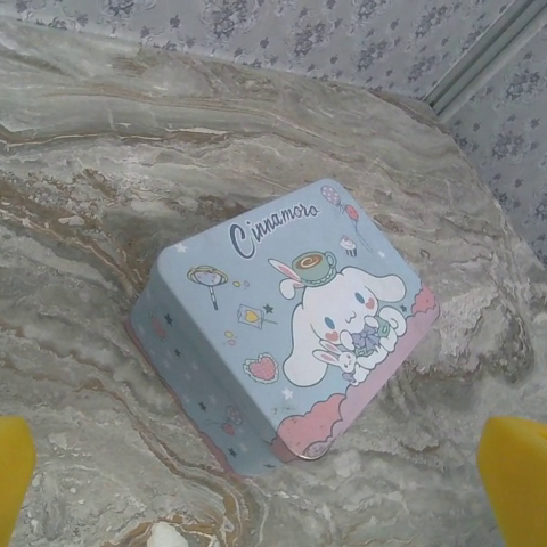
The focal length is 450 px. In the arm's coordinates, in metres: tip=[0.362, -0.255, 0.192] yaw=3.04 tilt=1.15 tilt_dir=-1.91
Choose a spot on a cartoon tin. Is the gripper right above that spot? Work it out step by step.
Cartoon tin: at (294, 325)
Going straight down, the gripper lands at: (93, 536)
Error right in the picture ≈ 0.074 m
Error up in the picture ≈ 0.097 m
Picture right, in the arm's axes = (cos(yaw), sin(yaw)) = (cos(3.04), sin(3.04)) = (-0.995, 0.101)
Picture up, in the arm's axes = (-sin(yaw), cos(yaw)) = (-0.101, -0.995)
Move = error right * picture right + error up * picture up = 0.074 * (-0.995, 0.101) + 0.097 * (-0.101, -0.995) = (-0.083, -0.089) m
Goal = tip + move = (0.362, -0.255) + (-0.083, -0.089) = (0.279, -0.344) m
Distance to move = sqrt((-0.083)^2 + (-0.089)^2) = 0.122 m
Lined up (within 0.02 m)? 0.122 >= 0.02, so no
